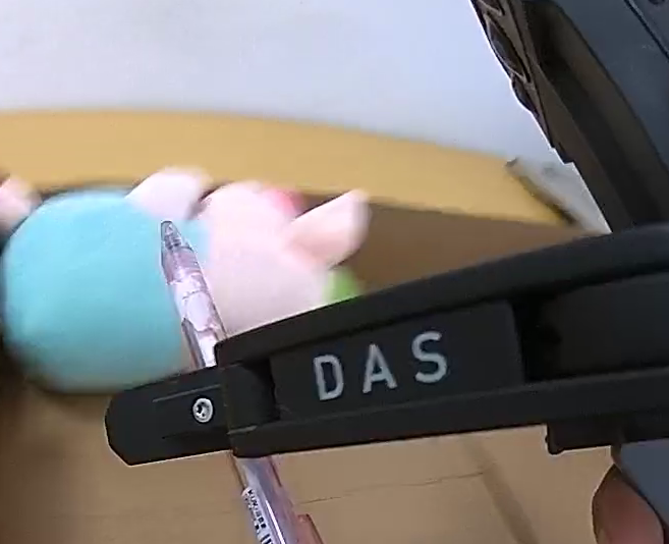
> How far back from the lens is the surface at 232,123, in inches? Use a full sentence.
The distance between the lens and the surface at 232,123 is 30.9 in.
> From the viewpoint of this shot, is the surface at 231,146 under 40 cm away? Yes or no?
no
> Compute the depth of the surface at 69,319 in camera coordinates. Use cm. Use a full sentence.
In camera coordinates, the surface at 69,319 has a depth of 26.3 cm.
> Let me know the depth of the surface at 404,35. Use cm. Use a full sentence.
From where the picture was taken, the surface at 404,35 is about 82.9 cm away.
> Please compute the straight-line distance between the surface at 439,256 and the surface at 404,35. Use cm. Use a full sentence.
Between the surface at 439,256 and the surface at 404,35, the distance is 49.9 cm.
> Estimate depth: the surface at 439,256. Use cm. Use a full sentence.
The surface at 439,256 has a depth from the camera of 45.0 cm.
